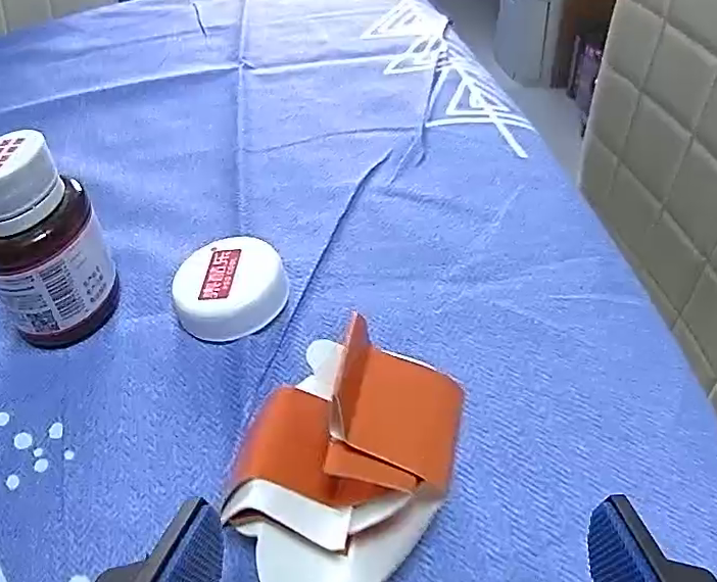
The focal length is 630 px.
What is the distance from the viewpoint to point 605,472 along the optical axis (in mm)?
167

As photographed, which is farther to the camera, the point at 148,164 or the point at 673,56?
the point at 673,56

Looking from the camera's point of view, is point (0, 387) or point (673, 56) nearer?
point (0, 387)

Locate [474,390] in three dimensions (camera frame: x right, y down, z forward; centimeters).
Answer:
(3.6, 3.0, 19.0)

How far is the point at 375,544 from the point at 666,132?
0.411 meters

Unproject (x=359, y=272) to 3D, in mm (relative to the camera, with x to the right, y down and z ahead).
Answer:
(0, -7, 229)

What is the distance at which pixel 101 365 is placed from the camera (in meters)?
0.204

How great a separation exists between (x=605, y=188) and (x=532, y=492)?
0.430m

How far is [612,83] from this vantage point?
1.582ft

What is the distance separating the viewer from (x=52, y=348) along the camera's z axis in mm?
210

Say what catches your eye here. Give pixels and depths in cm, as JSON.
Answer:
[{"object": "flattened orange-and-white carton", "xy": [355, 456], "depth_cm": 14.2}]

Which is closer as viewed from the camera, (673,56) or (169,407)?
(169,407)

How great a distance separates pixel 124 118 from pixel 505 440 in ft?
0.883

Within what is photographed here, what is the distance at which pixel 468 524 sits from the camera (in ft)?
0.520

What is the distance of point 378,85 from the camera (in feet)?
1.097

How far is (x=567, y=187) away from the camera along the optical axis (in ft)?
0.884

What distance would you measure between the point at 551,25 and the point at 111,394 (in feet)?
6.742

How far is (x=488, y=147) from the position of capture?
11.31 inches
